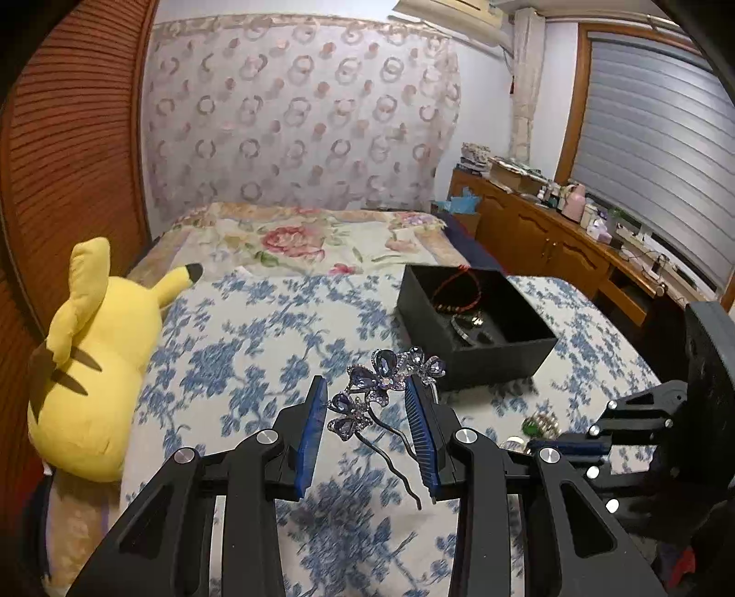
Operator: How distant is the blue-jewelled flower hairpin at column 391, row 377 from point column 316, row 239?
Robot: Between point column 316, row 239 and the blue-jewelled flower hairpin at column 391, row 377, the distance is 103.9 centimeters.
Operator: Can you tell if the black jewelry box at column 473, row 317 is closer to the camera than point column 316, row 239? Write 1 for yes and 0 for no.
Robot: 1
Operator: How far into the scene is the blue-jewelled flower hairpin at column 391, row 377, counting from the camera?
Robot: The blue-jewelled flower hairpin at column 391, row 377 lies at roughly 13.0 centimeters from the camera.
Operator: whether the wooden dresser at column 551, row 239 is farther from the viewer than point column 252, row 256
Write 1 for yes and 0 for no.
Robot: 1
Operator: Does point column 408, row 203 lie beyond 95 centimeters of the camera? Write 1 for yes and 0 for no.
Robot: 1
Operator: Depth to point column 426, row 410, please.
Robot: Point column 426, row 410 appears at a camera distance of 9.1 centimeters.
